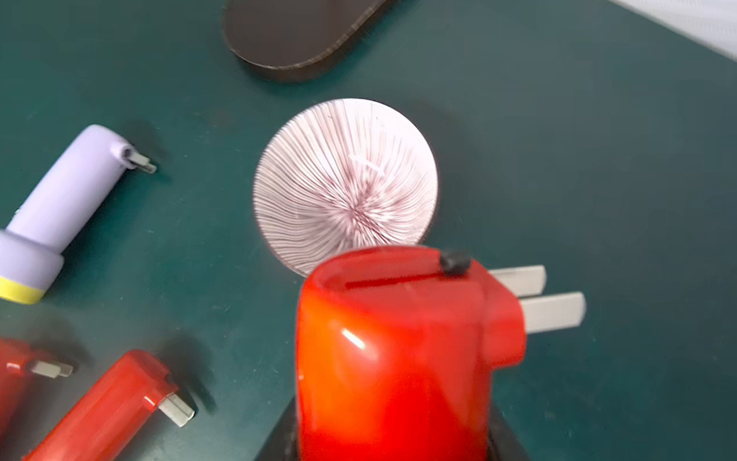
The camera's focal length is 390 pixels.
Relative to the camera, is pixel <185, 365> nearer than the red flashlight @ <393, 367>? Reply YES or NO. NO
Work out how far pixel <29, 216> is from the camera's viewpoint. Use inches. approximately 10.7 inches
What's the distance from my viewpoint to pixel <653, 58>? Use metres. approximately 0.314 metres
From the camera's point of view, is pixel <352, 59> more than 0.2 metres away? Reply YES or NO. YES
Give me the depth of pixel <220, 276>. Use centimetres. approximately 28.9 centimetres
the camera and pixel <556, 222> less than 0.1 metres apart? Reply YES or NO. NO
